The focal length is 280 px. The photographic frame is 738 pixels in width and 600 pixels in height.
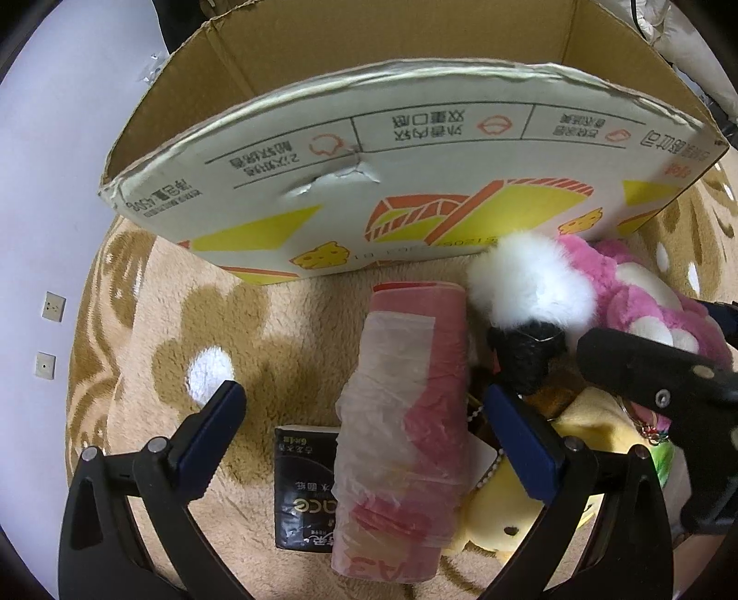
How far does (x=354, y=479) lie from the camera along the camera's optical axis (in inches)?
3.64

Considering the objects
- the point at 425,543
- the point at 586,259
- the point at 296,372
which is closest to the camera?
the point at 425,543

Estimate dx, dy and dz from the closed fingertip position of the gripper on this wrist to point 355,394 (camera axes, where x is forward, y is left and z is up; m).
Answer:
(-0.019, 0.004, -0.003)

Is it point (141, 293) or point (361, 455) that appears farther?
point (141, 293)

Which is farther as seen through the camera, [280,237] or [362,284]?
[362,284]

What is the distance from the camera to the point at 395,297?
12.5 centimetres

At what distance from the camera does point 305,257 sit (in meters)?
0.123

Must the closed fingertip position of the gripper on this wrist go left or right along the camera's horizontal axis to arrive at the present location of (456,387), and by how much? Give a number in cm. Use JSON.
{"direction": "right", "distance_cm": 3.6}

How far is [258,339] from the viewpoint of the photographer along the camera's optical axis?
148 mm

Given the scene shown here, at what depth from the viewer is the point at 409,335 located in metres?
0.115

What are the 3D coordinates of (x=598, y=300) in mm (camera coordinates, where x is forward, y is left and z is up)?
(87, -96, 0)

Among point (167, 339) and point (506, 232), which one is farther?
point (167, 339)

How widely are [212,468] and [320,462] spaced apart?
0.050 m

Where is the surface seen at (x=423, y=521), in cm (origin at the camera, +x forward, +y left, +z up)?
(8.1, -2.2, -8.2)

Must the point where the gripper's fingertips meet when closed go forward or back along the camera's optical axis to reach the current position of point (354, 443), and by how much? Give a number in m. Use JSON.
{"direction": "back", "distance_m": 0.030}

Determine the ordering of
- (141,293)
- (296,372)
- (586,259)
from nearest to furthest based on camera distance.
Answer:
(586,259) → (296,372) → (141,293)

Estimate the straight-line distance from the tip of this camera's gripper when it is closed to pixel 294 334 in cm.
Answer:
4.3

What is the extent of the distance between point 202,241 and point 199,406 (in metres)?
0.102

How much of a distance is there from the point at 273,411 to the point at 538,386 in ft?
0.405

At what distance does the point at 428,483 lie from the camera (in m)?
0.087

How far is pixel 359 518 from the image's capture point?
0.086 meters

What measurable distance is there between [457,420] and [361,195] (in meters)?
0.087

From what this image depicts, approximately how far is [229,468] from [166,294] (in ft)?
0.420

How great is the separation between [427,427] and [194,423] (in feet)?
0.267

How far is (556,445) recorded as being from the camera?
0.060 m

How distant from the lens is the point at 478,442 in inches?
3.87

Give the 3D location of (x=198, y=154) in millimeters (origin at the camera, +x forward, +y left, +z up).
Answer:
(50, 38, 33)
